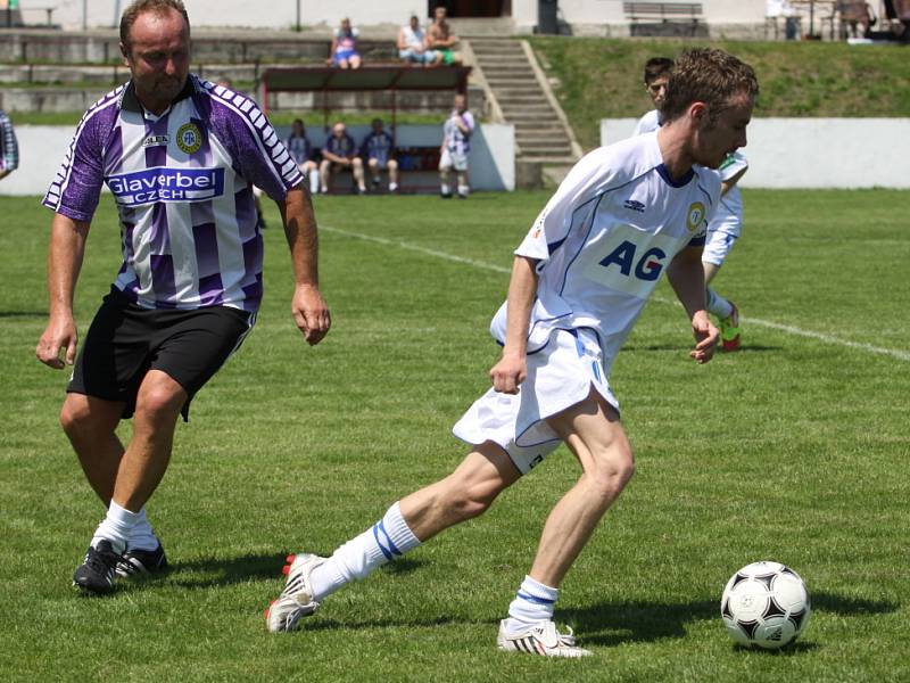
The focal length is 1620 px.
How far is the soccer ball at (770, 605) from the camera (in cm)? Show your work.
Endpoints: (720, 605), (810, 605)
Actual size ≈ 27.9 cm
Size in the image = 810 - 720 = 90 px
Distance = focal length * actual size / size in the image = 1620 * 27.9 / 90 = 502.2 cm
